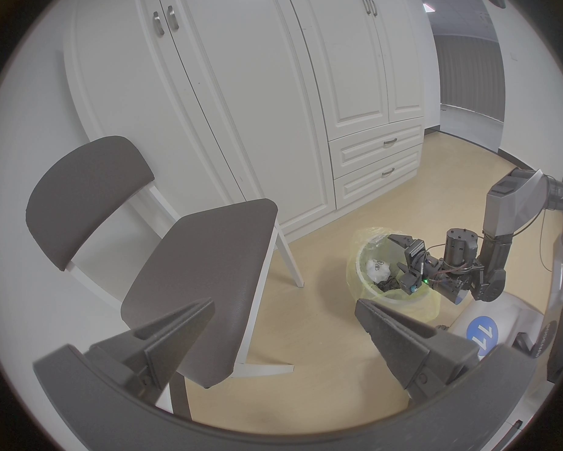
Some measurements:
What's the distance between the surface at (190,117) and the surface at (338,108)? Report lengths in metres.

0.536 m

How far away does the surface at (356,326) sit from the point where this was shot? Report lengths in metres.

0.465 m

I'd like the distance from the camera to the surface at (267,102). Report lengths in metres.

0.430 m

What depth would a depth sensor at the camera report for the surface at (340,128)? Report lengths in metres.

0.559 m

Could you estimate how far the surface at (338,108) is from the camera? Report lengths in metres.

0.508 m

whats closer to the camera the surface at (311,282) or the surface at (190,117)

the surface at (190,117)

